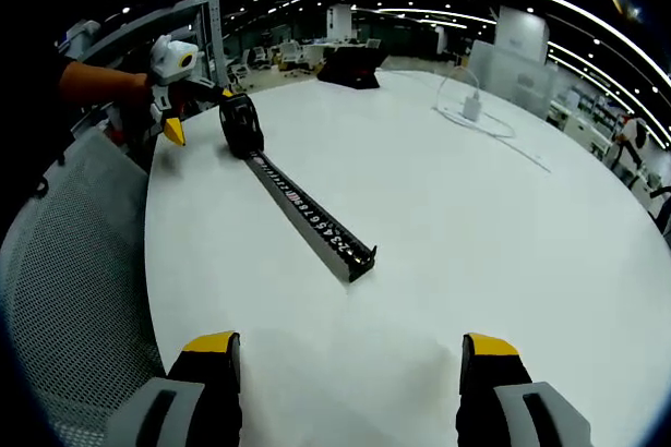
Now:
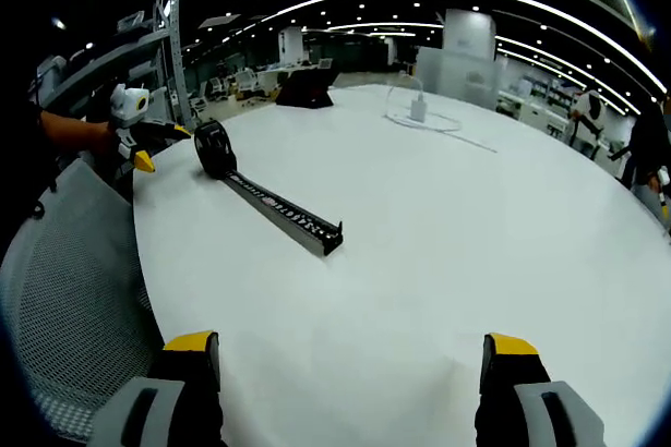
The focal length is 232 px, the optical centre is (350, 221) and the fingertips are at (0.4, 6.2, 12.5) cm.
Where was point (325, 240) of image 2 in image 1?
[353, 264]
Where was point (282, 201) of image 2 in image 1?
[308, 200]
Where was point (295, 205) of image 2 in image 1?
[322, 209]
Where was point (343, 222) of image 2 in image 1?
[377, 246]
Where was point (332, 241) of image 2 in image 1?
[361, 266]
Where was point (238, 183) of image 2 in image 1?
[261, 168]
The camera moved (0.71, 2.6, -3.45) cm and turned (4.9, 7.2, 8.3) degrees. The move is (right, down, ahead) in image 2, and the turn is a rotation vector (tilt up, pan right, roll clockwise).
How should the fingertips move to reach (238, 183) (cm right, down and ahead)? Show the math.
Match in image 1: (261, 168)
Lens distortion: small
With the camera's turn undone = (261, 168) rotated by (-4.9, -7.2, -8.3) degrees = (222, 202)
Parallax in y = 202 − 183 = 19 px
Pixels from centre = 202 − 221 = -19 px
Depth = (focal length × move down − pixels from centre × move ahead) / parallax = (232 × 2.6 − (-19) × (-3.45)) / 19 = (603.2 − 65.55) / 19 = 537.65 / 19 = 28.3 cm
Right of the camera ≈ -15.1 cm
Down from the camera ≈ -5.1 cm
Offset = (right, down, depth) − fingertips = (-15.1, -5.1, 28.3) − (0.4, 6.2, 12.5) = (-15.5, -11.3, 15.8) cm
Would closing now pinch that exact spot? no
